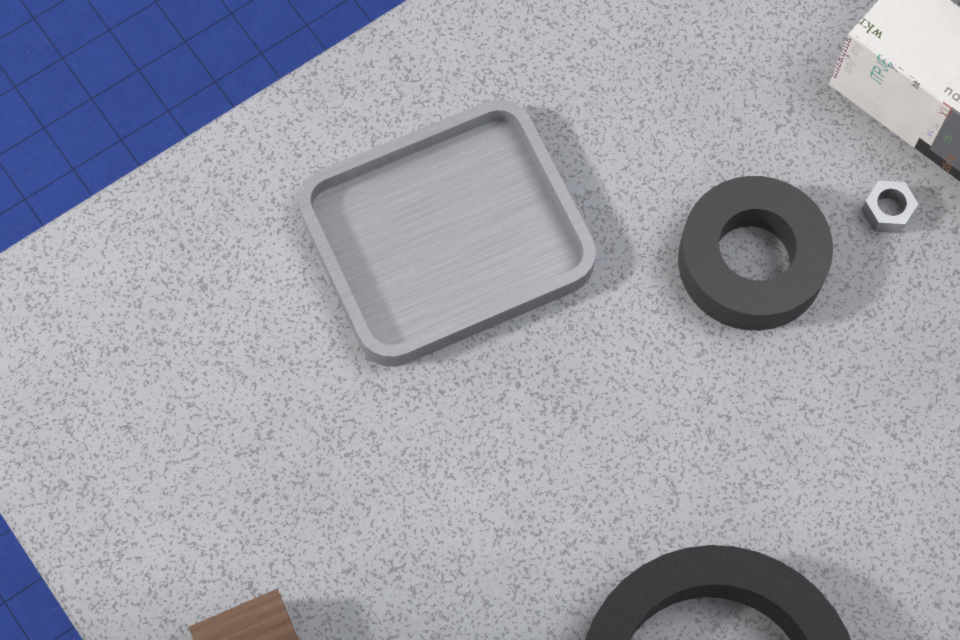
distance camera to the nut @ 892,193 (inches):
32.9
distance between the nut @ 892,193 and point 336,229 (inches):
9.3
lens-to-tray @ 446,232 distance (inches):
32.7
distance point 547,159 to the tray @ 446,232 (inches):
2.1
